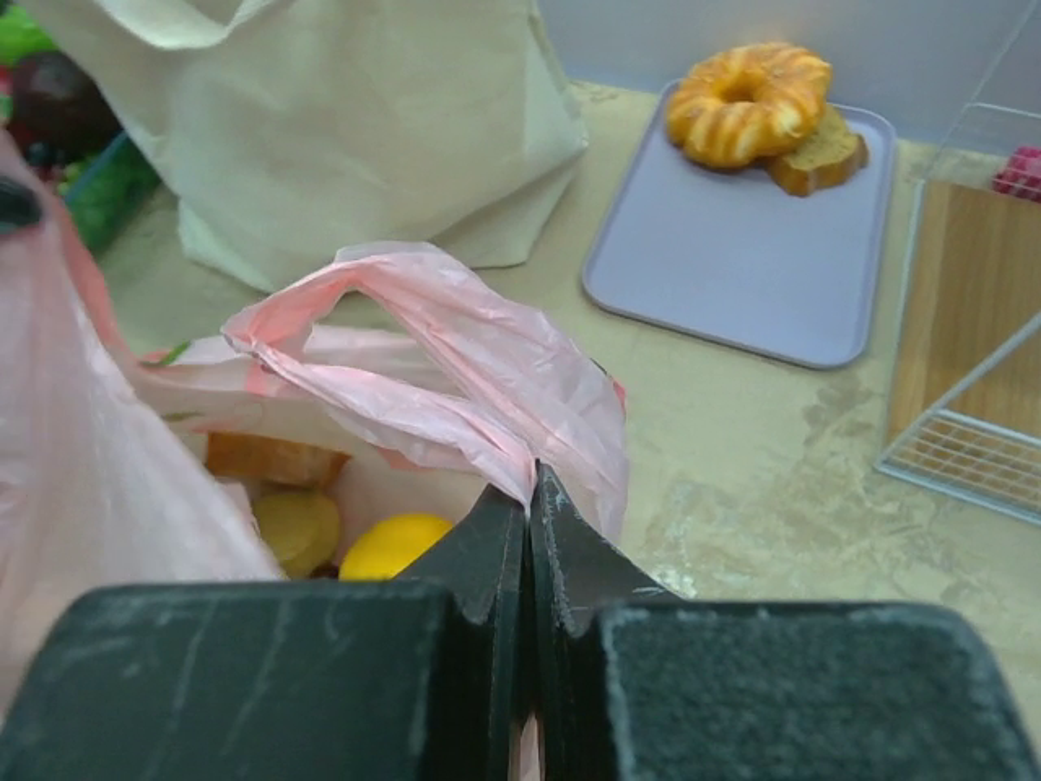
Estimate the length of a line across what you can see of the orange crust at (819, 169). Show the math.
Physical size ≈ 8.9 cm
Opposite edges: (775, 181), (868, 156)
Size in the image = sqrt((868 - 775)^2 + (181 - 156)^2) = 96 px
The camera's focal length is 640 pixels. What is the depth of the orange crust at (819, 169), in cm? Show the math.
Distance = focal length * physical size / size in the image = 640 * 8.9 / 96 = 59.3 cm
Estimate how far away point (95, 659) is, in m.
0.031
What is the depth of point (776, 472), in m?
0.435
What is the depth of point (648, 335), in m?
0.495
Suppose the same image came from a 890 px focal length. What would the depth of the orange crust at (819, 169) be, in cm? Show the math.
Distance = focal length * physical size / size in the image = 890 * 8.9 / 96 = 82.5 cm
